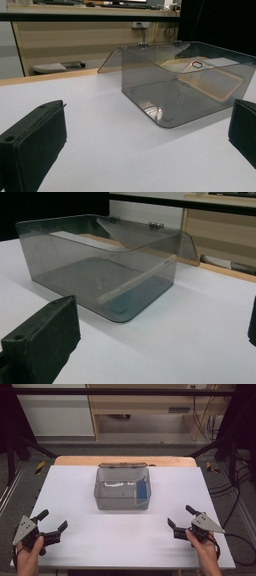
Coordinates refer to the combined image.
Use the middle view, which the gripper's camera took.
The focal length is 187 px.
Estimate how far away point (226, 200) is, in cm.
122.2
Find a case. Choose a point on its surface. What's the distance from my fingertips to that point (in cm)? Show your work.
Where the fingertips would meet: pixel (162, 301), depth ≈ 11.2 cm
Case: pixel (137, 285), depth ≈ 24.0 cm
Ahead = object depth - fingertip depth = 24.0 - 11.2 = 12.8 cm
Right of the fingertips ≈ -2.1 cm
Down from the fingertips ≈ -1.3 cm
Straight-line distance = √(ahead² + right² + down²) = √(12.8² + (-2.1)² + (-1.3)²) = 13.0 cm
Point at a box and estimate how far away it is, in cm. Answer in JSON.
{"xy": [94, 268], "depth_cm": 22.5}
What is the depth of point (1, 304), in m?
0.27
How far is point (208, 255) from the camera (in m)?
1.45
